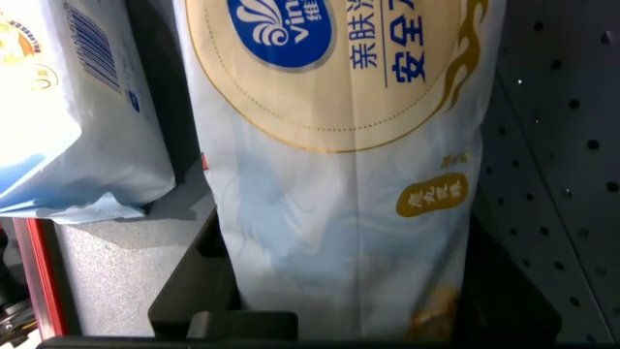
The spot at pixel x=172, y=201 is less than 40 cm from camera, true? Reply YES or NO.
YES.
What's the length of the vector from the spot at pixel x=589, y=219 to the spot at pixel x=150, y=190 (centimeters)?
26.2 cm.
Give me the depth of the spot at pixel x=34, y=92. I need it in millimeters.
102 mm.
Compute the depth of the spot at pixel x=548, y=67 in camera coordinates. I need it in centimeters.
19.5 cm.
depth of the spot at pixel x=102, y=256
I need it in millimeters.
191 mm.
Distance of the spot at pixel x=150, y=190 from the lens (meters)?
0.181 m.
